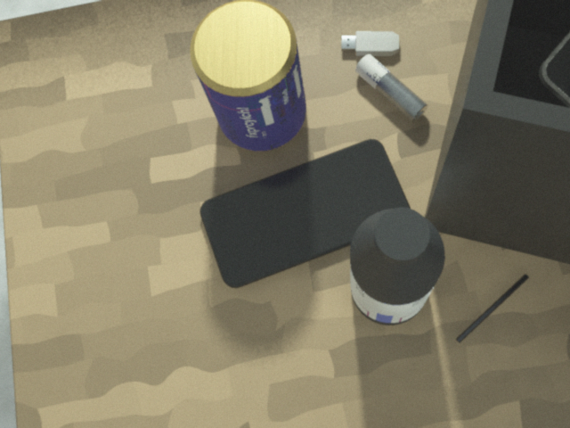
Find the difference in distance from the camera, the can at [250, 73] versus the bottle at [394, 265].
Roughly 3.1 inches
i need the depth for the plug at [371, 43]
Roughly 23.3 inches
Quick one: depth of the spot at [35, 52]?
Roughly 24.8 inches
